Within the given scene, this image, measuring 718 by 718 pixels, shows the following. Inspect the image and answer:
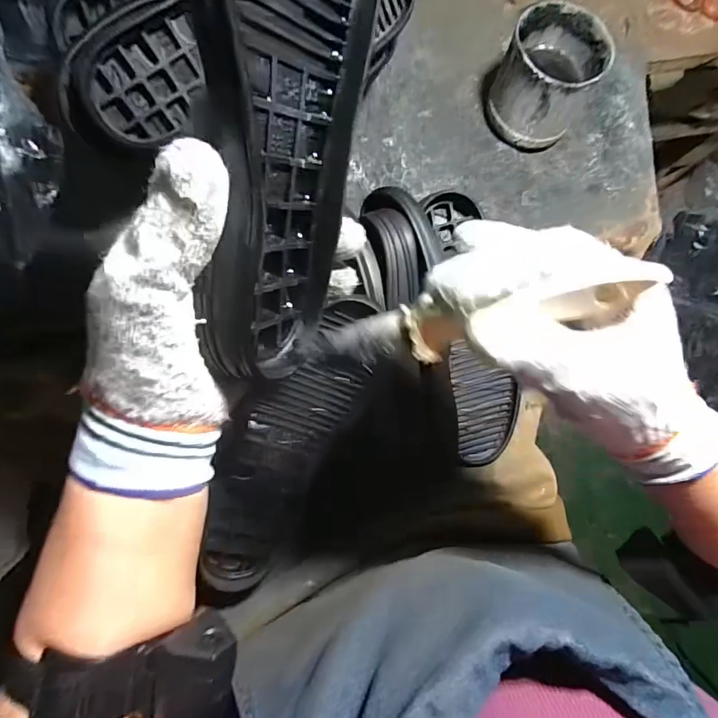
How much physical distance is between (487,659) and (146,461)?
183 millimetres

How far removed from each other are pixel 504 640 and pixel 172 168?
222 millimetres

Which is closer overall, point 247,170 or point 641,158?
point 247,170

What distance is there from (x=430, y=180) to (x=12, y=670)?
49.2cm

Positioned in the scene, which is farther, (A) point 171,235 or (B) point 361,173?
(B) point 361,173

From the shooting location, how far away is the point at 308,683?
22.1 centimetres

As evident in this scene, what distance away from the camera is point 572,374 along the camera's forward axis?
0.192 m

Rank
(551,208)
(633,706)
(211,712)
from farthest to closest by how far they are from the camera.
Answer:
(551,208), (211,712), (633,706)

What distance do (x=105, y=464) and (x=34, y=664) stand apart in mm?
99

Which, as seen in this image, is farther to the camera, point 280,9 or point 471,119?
point 471,119

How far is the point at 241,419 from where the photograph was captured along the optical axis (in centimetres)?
36.8

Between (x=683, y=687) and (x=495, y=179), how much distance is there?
449 mm

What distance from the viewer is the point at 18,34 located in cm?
48.4

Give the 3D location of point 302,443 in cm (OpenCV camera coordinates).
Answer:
(-5.0, 7.5, 39.7)

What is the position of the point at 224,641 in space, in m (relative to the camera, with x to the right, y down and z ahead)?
(-0.067, 0.141, 0.220)

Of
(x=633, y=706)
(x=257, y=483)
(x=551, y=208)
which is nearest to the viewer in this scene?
(x=633, y=706)

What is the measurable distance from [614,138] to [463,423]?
0.360 metres

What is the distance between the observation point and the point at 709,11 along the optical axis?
595 millimetres

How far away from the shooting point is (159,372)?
19.8 centimetres

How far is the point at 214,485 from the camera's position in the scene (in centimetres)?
36.9

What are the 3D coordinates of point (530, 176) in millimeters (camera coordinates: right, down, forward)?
(187, -198, 493)

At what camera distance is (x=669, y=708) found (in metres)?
0.171

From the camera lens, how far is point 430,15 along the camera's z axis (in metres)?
0.527
